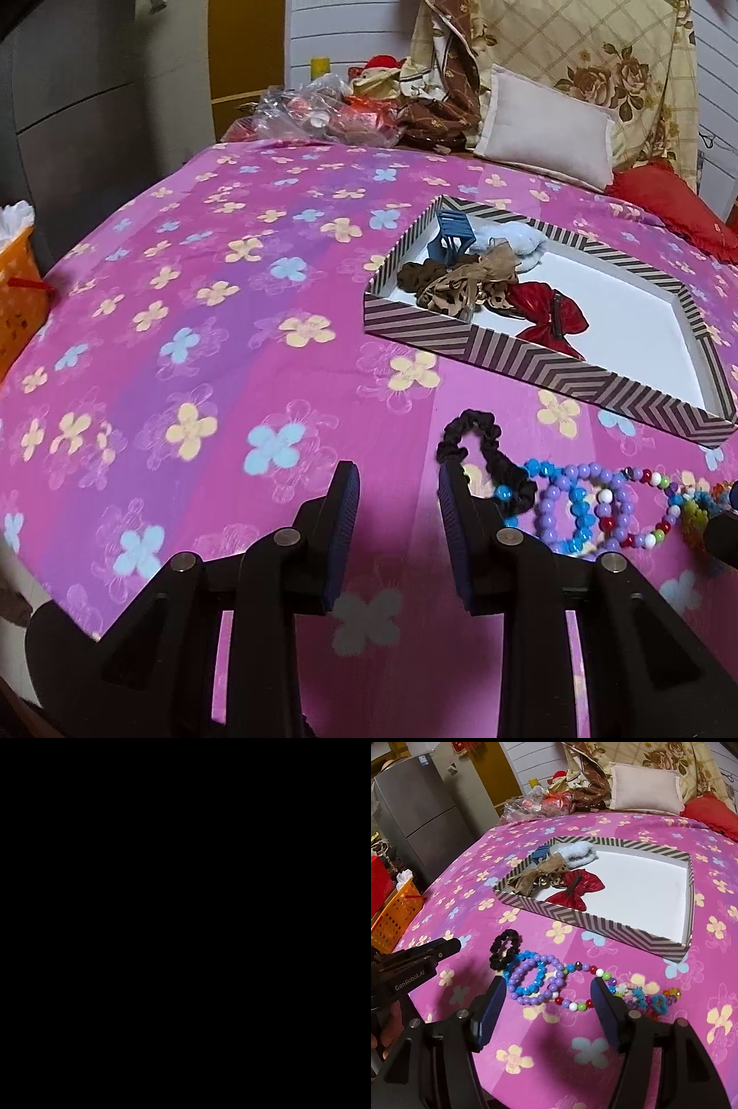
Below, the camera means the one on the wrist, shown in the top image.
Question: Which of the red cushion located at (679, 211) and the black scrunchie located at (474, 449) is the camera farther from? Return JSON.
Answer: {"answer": "red cushion"}

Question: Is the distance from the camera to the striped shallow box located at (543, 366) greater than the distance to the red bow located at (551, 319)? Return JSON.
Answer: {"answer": false}

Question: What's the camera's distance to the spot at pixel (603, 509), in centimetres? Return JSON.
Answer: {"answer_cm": 16.3}

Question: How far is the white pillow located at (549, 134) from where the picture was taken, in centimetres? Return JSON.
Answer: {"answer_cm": 70.1}

